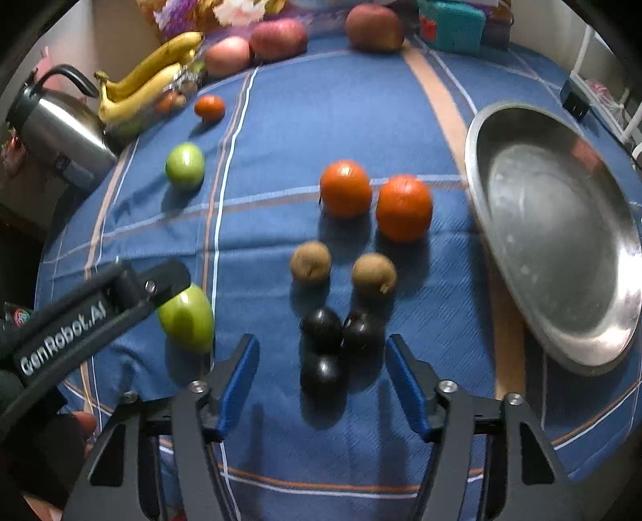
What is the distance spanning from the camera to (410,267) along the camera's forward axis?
0.478 ft

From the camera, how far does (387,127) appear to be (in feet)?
0.564

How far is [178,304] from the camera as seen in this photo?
139 millimetres

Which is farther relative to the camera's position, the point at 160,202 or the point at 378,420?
the point at 160,202

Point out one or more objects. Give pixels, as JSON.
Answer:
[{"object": "steel kettle", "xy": [60, 128]}, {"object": "steel bowl", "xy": [561, 240]}]

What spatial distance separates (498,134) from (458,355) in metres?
0.180

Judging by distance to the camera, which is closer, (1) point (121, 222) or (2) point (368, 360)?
(2) point (368, 360)

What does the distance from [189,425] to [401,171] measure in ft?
0.617

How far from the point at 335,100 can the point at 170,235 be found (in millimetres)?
200

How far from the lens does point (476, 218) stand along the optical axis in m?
0.143

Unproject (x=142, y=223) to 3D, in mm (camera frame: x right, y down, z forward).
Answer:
(-187, -55, 207)

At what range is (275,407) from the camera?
14.1cm

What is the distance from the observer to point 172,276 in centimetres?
10.6

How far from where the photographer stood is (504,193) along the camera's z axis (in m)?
0.143

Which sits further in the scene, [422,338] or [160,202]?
[160,202]

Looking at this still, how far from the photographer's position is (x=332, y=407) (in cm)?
13.5

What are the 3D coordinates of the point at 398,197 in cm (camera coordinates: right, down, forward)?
(4.2, -4.2, 12.3)

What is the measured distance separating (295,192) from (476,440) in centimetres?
21.7
